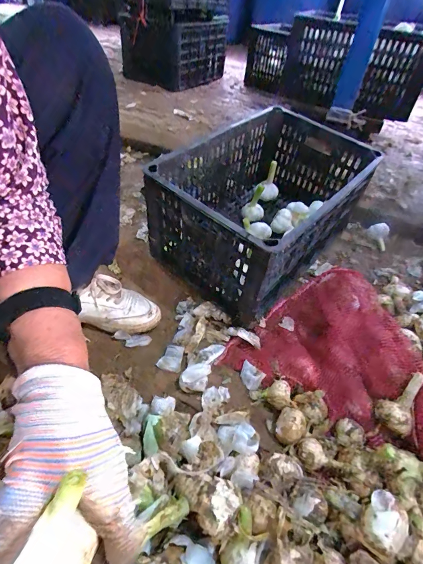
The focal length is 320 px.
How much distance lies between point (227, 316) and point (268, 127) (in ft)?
1.656

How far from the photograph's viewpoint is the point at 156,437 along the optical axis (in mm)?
463

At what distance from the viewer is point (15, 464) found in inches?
8.20

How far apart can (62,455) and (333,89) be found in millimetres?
1187

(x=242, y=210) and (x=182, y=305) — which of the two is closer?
(x=182, y=305)

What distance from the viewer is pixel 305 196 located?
91.3 cm

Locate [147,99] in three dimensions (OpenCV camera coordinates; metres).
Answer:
(-0.241, -0.688, 1.214)

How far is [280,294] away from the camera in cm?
67.8

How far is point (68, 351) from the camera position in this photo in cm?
26.4

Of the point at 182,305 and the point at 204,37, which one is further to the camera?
the point at 204,37

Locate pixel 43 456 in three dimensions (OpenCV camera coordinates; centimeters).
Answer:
(-11.2, 11.6, 21.5)

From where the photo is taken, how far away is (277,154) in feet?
2.821

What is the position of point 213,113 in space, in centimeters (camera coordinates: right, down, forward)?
(0.7, -65.9, 125.6)

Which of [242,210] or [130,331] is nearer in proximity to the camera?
[130,331]

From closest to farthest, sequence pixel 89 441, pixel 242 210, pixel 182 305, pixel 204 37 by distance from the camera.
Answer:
pixel 89 441
pixel 182 305
pixel 242 210
pixel 204 37

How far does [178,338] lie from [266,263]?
220mm

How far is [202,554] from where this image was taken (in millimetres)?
377

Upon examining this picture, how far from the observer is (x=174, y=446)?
0.446 meters

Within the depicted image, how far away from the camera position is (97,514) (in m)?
0.217

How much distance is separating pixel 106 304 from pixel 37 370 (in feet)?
1.080

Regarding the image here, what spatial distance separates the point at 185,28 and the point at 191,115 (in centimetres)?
37.3

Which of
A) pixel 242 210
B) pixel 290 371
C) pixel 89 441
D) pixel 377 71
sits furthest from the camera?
pixel 377 71

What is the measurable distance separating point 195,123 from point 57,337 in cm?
105.4
